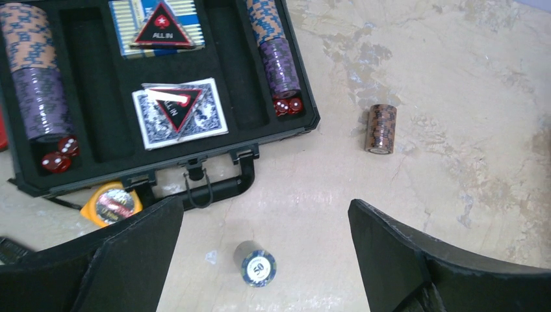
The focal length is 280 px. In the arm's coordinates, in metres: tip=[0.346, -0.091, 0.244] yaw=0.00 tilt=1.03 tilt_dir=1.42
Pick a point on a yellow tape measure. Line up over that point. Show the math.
Yellow tape measure: pixel (114, 204)
Spot straight below the gripper: (226, 204)
Offset right in the image ≈ -0.130 m
Offset up in the image ≈ -0.001 m
Image right, in the arm's axes = (cos(yaw), sin(yaw)) = (cos(0.00), sin(0.00)) = (1.000, 0.000)
Image up, in the arm's axes = (-sin(yaw), cos(yaw)) = (0.000, 1.000)
Move = offset right · image right + offset up · image up = -0.130 · (1.000, 0.000) + (-0.001) · (0.000, 1.000) = (-0.130, -0.001) m
Goal = tip + move = (0.346, -0.091) + (-0.130, -0.001) = (0.216, -0.092) m
Length of the move = √((-0.130)² + (-0.001)²) = 0.130 m
Lined up to begin with (within 0.02 m)? 0.130 ≥ 0.02, so no
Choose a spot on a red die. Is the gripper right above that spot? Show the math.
Red die: pixel (56, 162)
Spot straight below the gripper: (226, 204)
Offset right in the image ≈ -0.180 m
Offset up in the image ≈ 0.041 m
Image right, in the arm's axes = (cos(yaw), sin(yaw)) = (cos(0.00), sin(0.00)) = (1.000, 0.000)
Image up, in the arm's axes = (-sin(yaw), cos(yaw)) = (0.000, 1.000)
Move = offset right · image right + offset up · image up = -0.180 · (1.000, 0.000) + 0.041 · (0.000, 1.000) = (-0.180, 0.041) m
Goal = tip + move = (0.346, -0.091) + (-0.180, 0.041) = (0.166, -0.050) m
Length of the move = √((-0.180)² + 0.041²) = 0.185 m
Lined up (within 0.02 m)? 0.185 ≥ 0.02, so no
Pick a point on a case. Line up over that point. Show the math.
Case: pixel (102, 77)
Spot straight below the gripper: (226, 204)
Offset right in the image ≈ -0.150 m
Offset up in the image ≈ 0.140 m
Image right, in the arm's axes = (cos(yaw), sin(yaw)) = (cos(0.00), sin(0.00)) = (1.000, 0.000)
Image up, in the arm's axes = (-sin(yaw), cos(yaw)) = (0.000, 1.000)
Move = offset right · image right + offset up · image up = -0.150 · (1.000, 0.000) + 0.140 · (0.000, 1.000) = (-0.150, 0.140) m
Goal = tip + move = (0.346, -0.091) + (-0.150, 0.140) = (0.196, 0.049) m
Length of the move = √((-0.150)² + 0.140²) = 0.205 m
Lined up to begin with (within 0.02 m)? 0.205 ≥ 0.02, so no
